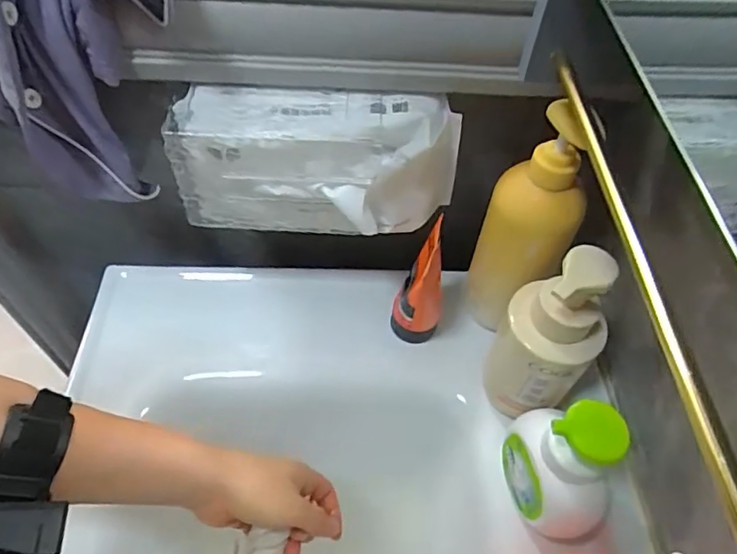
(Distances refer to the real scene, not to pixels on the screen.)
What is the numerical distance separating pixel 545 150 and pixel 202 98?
0.911ft

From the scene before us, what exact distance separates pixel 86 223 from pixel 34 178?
0.07 m

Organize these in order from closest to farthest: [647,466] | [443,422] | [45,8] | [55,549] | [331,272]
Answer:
1. [55,549]
2. [45,8]
3. [647,466]
4. [443,422]
5. [331,272]

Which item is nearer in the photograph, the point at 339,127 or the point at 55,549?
the point at 55,549

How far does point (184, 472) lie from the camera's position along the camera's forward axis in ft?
1.21

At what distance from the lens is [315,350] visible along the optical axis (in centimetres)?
57.0

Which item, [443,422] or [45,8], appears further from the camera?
[443,422]

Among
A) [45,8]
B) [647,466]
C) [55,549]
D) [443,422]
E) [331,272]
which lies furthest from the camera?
[331,272]

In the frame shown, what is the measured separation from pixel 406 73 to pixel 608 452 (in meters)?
0.32

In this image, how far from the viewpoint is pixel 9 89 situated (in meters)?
0.41

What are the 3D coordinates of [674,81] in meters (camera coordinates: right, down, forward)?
(0.247, -0.157, 0.436)

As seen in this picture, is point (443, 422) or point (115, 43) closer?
point (115, 43)

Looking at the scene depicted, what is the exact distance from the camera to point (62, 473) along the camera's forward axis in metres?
0.33

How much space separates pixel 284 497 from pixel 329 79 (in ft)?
1.07

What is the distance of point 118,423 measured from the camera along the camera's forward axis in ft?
1.18

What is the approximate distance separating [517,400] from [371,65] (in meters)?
0.30

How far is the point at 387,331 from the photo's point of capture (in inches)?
22.28

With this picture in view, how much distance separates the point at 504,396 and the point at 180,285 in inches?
14.04

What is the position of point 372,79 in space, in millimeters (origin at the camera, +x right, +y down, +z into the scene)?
(3, -160, 438)

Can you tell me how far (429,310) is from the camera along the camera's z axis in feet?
1.72

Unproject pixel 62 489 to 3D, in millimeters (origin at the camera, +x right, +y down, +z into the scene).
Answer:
(-191, 132, 337)

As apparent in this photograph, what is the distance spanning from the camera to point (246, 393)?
1.883ft

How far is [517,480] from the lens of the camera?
17.09 inches
